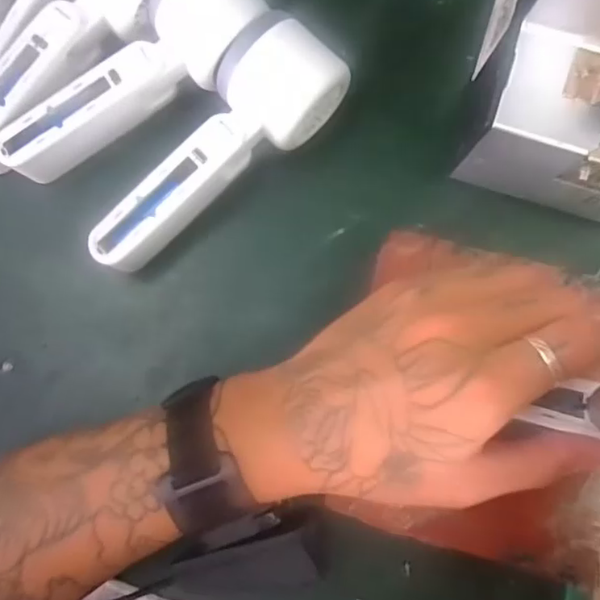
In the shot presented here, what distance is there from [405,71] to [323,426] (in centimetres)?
23.0

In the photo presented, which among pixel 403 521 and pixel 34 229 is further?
pixel 34 229

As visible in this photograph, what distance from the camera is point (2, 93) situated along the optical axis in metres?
0.310

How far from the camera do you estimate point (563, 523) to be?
287 millimetres

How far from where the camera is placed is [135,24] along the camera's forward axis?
0.320 m

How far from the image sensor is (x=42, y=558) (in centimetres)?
25.3

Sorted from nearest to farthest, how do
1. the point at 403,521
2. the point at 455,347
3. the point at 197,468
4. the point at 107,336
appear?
the point at 455,347 < the point at 197,468 < the point at 403,521 < the point at 107,336

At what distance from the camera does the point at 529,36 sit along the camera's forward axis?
10.73 inches

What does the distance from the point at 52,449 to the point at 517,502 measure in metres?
0.221

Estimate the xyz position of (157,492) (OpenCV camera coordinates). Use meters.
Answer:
(-0.061, 0.082, 0.252)

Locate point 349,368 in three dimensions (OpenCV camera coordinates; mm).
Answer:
(20, 28, 245)

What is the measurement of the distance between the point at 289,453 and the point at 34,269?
0.644 feet

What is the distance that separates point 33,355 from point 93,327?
0.037 metres

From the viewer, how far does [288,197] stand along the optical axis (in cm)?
34.4

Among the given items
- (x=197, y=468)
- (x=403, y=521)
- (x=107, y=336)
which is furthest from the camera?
(x=107, y=336)

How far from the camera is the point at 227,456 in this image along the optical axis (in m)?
0.249

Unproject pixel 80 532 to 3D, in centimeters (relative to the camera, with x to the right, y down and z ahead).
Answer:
(-9.4, 9.9, 25.3)

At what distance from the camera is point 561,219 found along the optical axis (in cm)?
35.4

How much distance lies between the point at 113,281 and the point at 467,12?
0.274 m

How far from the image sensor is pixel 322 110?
32.7 cm

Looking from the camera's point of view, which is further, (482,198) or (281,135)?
(482,198)

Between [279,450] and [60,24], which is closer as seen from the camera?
[279,450]

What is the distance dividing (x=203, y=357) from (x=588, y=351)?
0.199 metres
